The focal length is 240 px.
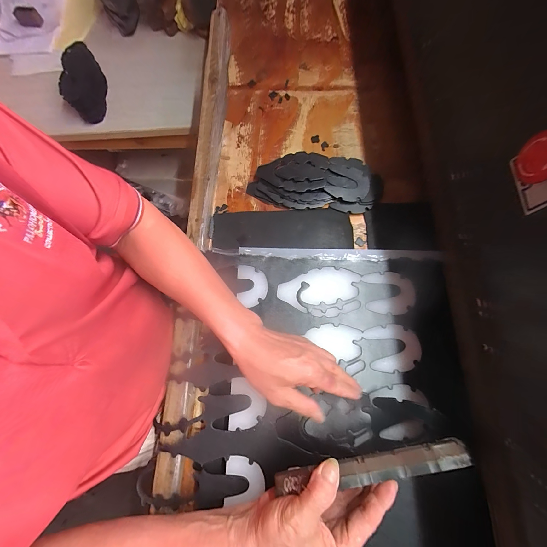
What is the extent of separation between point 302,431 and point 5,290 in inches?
12.88

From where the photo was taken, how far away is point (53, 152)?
224mm

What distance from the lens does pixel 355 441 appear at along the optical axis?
306 mm

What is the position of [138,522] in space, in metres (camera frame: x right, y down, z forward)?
(-0.146, 0.269, 0.262)

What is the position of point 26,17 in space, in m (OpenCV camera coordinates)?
(-0.833, -0.863, 0.818)

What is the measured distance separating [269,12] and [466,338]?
803 millimetres

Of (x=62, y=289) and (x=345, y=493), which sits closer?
(x=62, y=289)

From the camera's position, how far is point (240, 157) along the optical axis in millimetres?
471

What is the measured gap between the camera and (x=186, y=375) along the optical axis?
0.34 meters

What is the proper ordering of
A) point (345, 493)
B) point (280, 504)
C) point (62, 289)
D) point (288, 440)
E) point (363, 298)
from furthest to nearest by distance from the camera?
1. point (363, 298)
2. point (288, 440)
3. point (345, 493)
4. point (280, 504)
5. point (62, 289)

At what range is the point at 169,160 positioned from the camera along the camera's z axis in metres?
1.31

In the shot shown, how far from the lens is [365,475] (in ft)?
0.76

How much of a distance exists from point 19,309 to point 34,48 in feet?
3.92

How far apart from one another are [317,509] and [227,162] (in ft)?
1.68

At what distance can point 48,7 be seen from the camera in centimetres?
84.6

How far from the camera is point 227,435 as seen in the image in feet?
1.05

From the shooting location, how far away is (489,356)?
0.988 ft

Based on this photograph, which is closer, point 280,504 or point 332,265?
point 280,504

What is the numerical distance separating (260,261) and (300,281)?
69mm

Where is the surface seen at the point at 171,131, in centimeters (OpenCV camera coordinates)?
(-31.6, -44.3, 75.5)

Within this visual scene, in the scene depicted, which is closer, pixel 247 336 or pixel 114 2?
pixel 247 336

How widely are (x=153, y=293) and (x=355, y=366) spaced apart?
309 mm

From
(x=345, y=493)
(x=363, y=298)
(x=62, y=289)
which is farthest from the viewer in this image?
(x=363, y=298)
